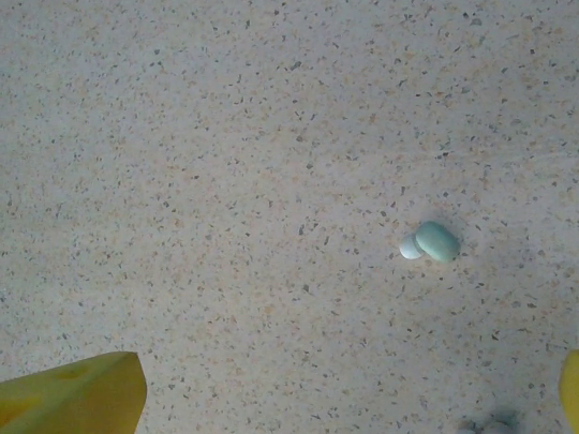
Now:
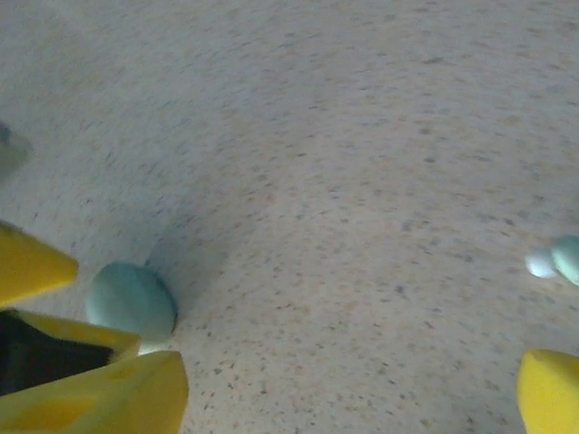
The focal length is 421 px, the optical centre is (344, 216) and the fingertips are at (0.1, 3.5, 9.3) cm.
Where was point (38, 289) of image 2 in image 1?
out of view
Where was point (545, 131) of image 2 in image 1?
[400, 125]
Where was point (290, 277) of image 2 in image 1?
[213, 293]
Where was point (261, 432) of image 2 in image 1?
[220, 428]
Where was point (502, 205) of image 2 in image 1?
[375, 199]
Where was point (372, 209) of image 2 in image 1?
[270, 220]
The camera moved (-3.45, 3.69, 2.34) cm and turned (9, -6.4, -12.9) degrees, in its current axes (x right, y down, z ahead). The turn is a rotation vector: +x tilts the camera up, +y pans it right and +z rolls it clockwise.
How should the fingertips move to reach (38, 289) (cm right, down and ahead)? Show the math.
Same point in image 1: out of view, so can't triangulate
Estimated depth ~ 24.1 cm
Right of the camera ~ -17.8 cm
Down from the camera ~ 4.3 cm
From the fingertips = (right, down, depth) - fingertips = (-17.8, 4.3, 24.1) - (0.1, 3.5, 9.3) = (-17.9, 0.8, 14.8) cm
Is that point where the fingertips would close? no
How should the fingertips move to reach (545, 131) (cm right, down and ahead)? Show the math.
Same point in image 1: (400, 125)
Lens distortion: small
With the camera's turn undone = (400, 125) rotated by (-9, 6.4, 12.9) degrees = (459, 211)
Disparity in x = 459 - 545 = -86 px
Pixels from centre = 459 - 344 = 115 px
Depth = (focal length * move right - pixels from centre * move ahead) / disparity = (421 * (-3.45) - 115 * 2.34) / (-86) = (-1452.45 - 269.1) / (-86) = -1721.55 / (-86) = 20.0 cm
Right of the camera = (x - centre x) * depth / focal length = (545 - 344) * 20.0 / 421 = 9.5 cm
Down from the camera = (y - centre y) * depth / focal length = (131 - 216) * 20.0 / 421 = -4.0 cm
From the fingertips = (right, down, depth) - fingertips = (9.5, -4.0, 20.0) - (0.1, 3.5, 9.3) = (9.4, -7.5, 10.7) cm
Is that point where the fingertips would close? no
